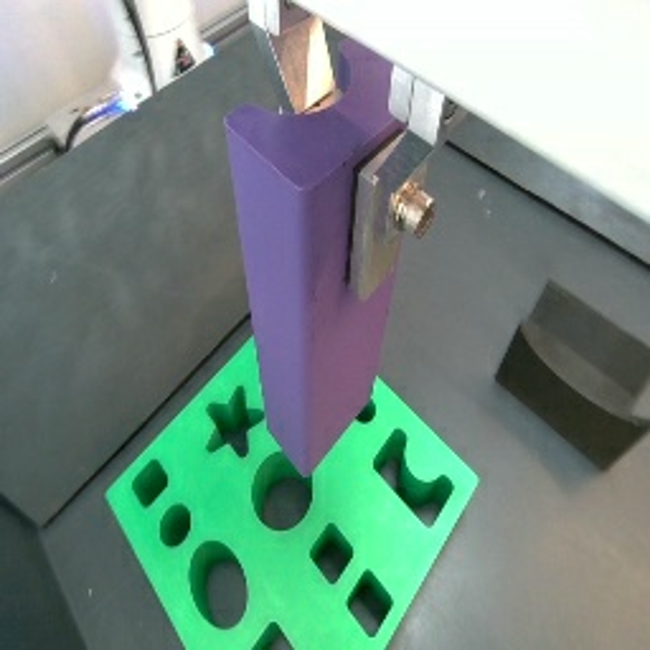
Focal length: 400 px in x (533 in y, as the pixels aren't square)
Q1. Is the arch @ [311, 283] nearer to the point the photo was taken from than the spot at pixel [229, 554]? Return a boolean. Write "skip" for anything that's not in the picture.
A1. true

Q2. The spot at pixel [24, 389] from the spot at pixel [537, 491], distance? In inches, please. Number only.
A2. 22.1

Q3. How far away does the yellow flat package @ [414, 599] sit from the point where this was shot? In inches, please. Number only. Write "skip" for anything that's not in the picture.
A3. skip

